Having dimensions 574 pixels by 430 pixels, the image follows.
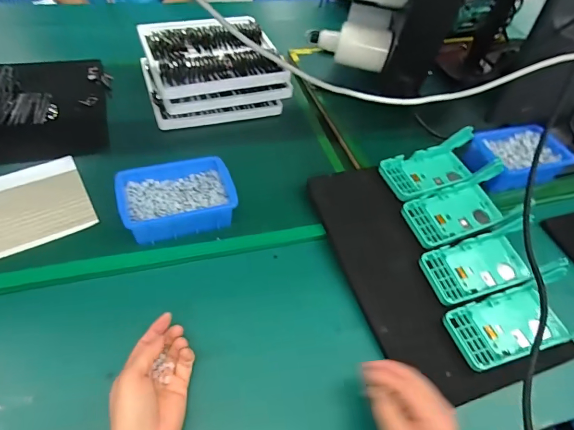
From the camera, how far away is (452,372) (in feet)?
1.448

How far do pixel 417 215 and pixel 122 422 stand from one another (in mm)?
456

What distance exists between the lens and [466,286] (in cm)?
51.1

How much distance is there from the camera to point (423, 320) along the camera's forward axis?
18.90 inches

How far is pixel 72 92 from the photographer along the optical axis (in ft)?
2.060

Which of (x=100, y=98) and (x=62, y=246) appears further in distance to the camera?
(x=100, y=98)

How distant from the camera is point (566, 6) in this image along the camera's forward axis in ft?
1.770

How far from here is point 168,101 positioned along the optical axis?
1.954 feet

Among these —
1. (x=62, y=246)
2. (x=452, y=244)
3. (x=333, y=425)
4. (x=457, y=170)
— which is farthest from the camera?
(x=457, y=170)

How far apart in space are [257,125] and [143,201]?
275mm

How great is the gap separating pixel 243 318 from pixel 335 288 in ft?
0.427

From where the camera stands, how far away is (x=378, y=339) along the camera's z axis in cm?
45.7

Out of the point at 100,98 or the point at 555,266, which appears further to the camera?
the point at 100,98

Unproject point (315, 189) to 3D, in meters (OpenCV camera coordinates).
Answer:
(0.040, -0.036, 0.547)

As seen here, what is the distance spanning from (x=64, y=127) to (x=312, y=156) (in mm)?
410

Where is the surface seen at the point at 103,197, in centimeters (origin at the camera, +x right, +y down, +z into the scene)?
(-26.5, -2.5, 51.0)

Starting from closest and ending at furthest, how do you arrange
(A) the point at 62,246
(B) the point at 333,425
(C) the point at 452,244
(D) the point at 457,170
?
(B) the point at 333,425
(A) the point at 62,246
(C) the point at 452,244
(D) the point at 457,170

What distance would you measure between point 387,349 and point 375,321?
0.036m

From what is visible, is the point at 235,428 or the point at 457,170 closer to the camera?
the point at 235,428

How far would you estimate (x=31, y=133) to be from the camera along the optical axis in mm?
553

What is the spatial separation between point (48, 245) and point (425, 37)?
2.209 feet

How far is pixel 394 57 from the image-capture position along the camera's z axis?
2.276 ft

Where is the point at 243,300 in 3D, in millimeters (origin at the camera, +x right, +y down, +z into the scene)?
(-61, 118, 493)
